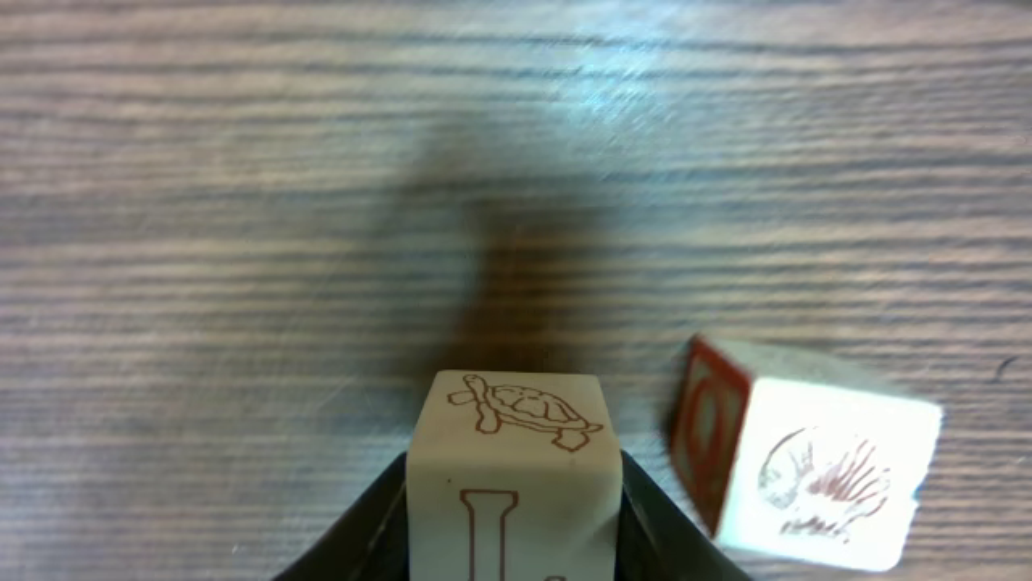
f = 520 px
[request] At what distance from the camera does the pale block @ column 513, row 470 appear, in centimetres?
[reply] Approximately 7.5 centimeters.
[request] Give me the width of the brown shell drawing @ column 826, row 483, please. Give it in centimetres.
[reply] Around 2.1 centimeters, I'd say.
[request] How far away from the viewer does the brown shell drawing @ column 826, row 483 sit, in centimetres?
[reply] Roughly 8.3 centimeters from the viewpoint.
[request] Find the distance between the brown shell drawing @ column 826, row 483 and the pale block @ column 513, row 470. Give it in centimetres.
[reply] Close to 5.1 centimeters.
